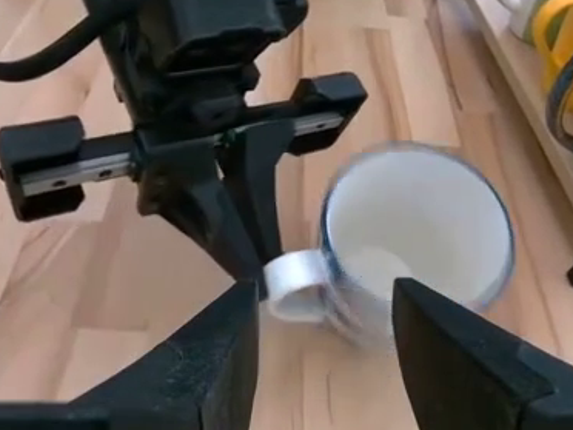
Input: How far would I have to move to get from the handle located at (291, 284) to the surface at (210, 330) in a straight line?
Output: It's about 139 millimetres.
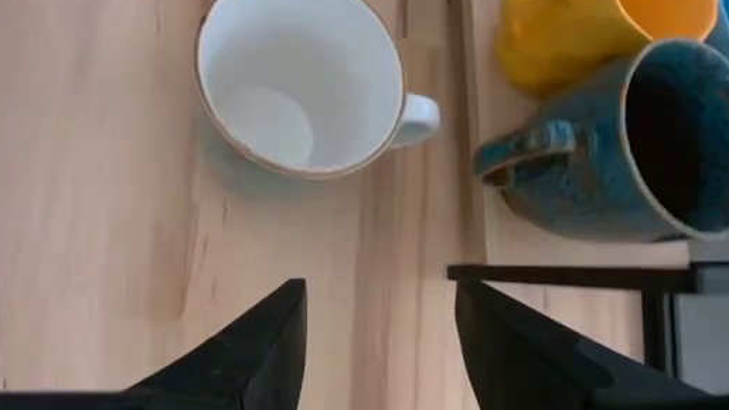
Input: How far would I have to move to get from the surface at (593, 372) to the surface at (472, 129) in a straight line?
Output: It's about 280 millimetres.
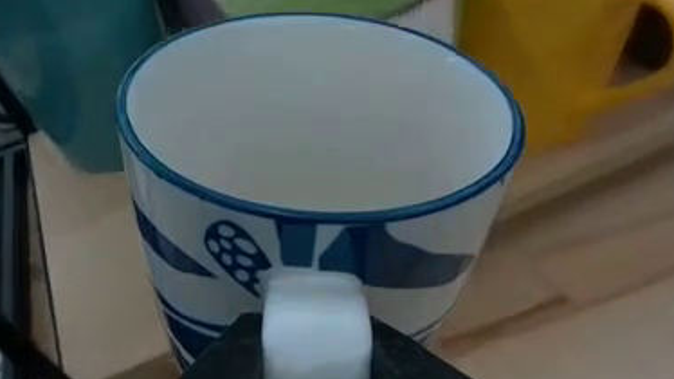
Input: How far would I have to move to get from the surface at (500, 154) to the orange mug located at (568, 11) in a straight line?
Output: It's about 125 millimetres.
